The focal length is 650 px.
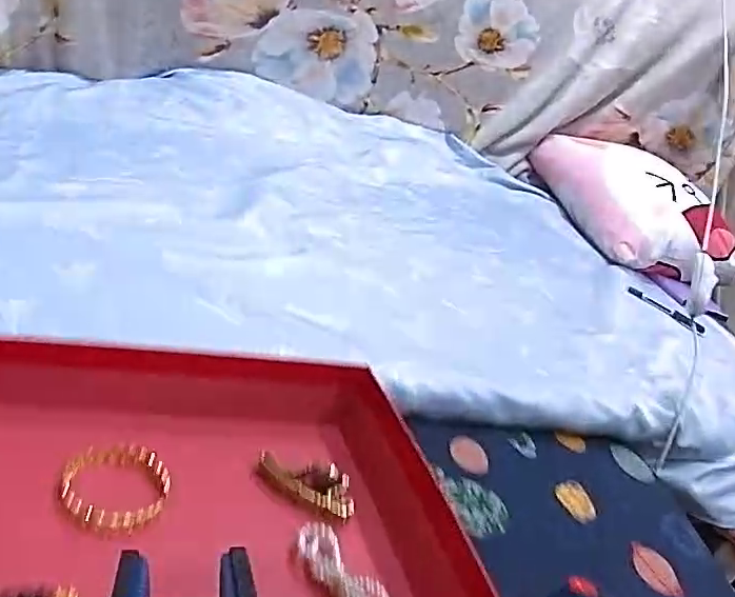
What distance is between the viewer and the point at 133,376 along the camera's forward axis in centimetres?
35.2

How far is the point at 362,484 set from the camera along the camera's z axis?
37.6 centimetres

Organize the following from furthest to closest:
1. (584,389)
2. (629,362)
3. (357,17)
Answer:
(357,17) → (629,362) → (584,389)

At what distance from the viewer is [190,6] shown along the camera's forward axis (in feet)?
3.254

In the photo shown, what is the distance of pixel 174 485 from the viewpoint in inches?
12.73

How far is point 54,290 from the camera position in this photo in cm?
40.4

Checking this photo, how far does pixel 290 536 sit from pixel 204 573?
55 mm

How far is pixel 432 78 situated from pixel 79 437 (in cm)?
102.2

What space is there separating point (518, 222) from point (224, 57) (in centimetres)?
56.3

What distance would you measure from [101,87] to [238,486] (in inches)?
33.24

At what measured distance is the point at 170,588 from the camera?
10.35 inches

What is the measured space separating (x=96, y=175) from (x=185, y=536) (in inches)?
18.25

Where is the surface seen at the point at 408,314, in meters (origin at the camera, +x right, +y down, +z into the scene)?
(0.034, 0.012, 0.541)

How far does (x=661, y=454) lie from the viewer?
0.564m

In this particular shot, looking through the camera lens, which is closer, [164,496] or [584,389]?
[164,496]

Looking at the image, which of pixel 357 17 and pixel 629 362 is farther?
pixel 357 17

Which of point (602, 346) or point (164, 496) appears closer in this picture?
point (164, 496)

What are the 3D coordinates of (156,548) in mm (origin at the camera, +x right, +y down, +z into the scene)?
(-98, 119, 280)

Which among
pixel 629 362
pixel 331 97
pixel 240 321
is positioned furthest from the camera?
pixel 331 97

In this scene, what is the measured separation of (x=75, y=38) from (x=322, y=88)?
443 mm

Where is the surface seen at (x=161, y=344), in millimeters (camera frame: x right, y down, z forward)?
(-127, 28, 387)

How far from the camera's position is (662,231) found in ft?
3.382

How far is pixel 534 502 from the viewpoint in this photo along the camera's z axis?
1.377 ft
